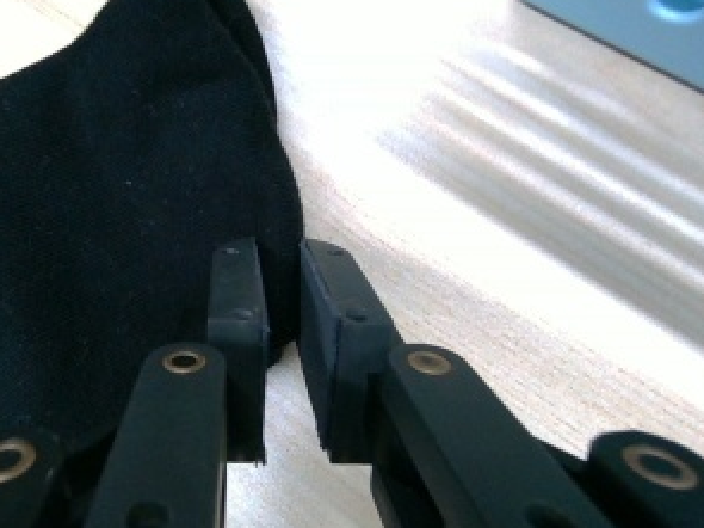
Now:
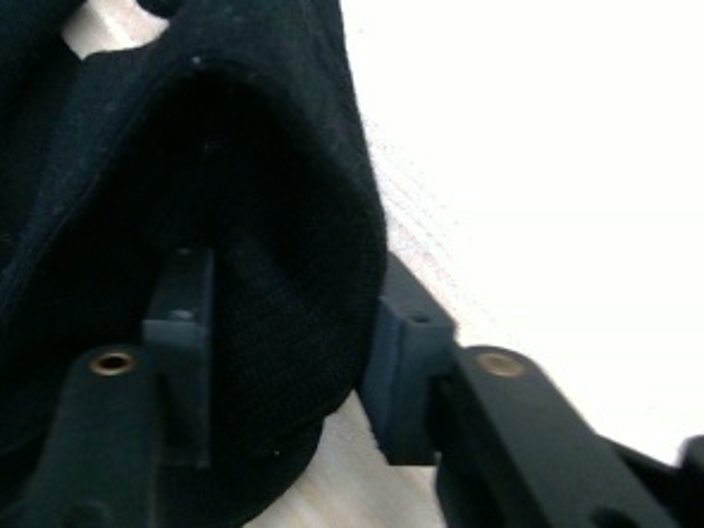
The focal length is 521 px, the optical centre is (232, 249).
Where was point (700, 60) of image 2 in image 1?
[350, 110]
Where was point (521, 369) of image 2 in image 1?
on the gripper
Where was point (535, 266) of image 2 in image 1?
hidden
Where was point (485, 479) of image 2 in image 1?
on the gripper
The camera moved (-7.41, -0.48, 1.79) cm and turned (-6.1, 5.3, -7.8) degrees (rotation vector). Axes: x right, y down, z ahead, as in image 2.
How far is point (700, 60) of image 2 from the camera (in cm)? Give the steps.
In image 1: (350, 110)
Lens distortion: small
Without the rotation = (350, 110) rotated by (6.1, -5.3, 7.8) degrees = (325, 67)
Shift in x = 325 - 700 = -375 px
Pixels from centre = 325 - 232 = 93 px
Depth = (focal length * move right - pixels from centre * move ahead) / shift = (521 * (-7.41) - 93 * 1.79) / (-375) = (-3860.61 - 166.47) / (-375) = -4027.08 / (-375) = 10.7 cm
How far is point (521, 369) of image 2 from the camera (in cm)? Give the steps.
In image 1: it moves with the camera, so can't triangulate
Estimated depth ~ 6.9 cm
